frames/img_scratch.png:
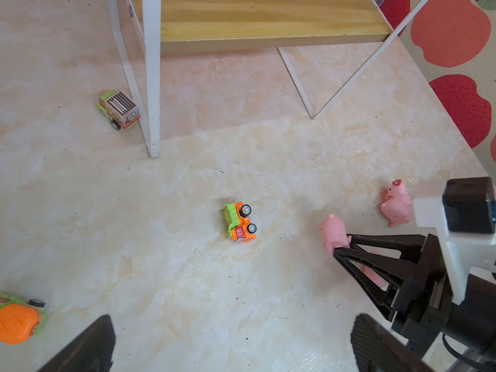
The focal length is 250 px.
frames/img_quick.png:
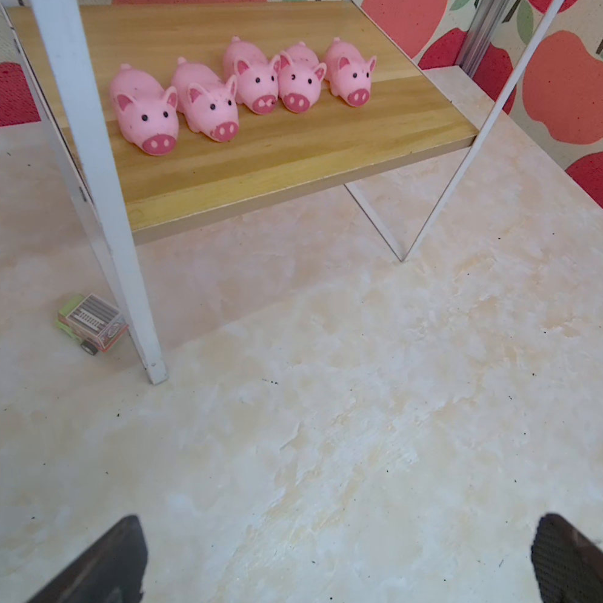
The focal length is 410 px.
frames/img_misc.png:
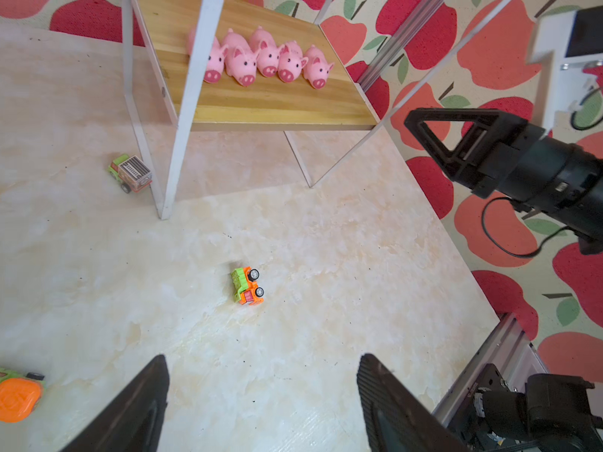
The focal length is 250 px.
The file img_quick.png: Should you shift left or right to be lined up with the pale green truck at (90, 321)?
left
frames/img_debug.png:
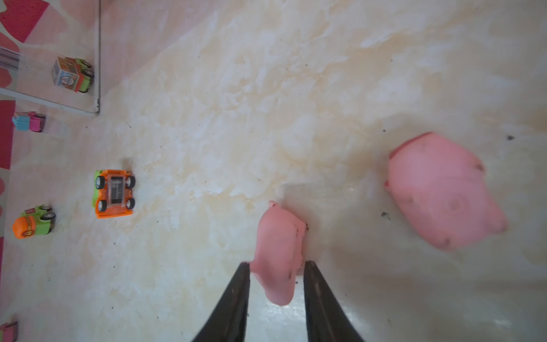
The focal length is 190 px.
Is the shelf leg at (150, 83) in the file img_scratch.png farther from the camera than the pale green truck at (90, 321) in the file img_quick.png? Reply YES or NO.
NO
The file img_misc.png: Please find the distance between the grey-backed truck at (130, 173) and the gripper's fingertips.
28.7 cm
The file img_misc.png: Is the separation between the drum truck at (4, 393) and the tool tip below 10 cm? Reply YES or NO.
NO
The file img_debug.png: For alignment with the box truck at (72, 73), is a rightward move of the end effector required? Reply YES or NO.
NO
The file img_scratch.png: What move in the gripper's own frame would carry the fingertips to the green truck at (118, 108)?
left by 13.4 cm, up by 3.2 cm and forward by 23.9 cm
